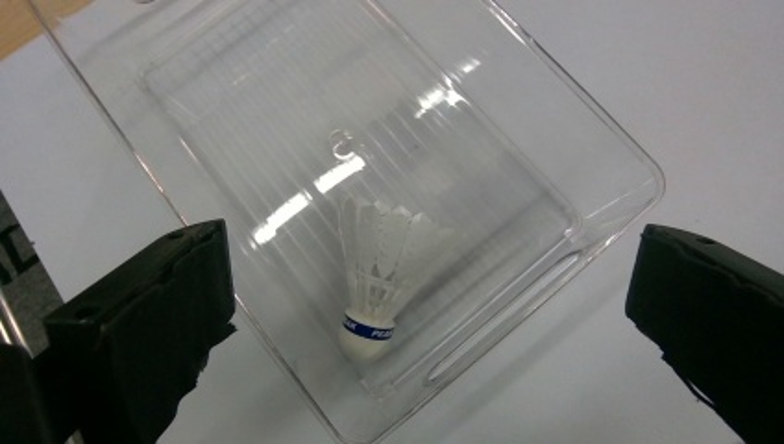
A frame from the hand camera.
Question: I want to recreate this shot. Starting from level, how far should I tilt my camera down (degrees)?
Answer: 79

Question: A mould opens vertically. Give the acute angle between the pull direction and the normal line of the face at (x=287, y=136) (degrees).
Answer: 0

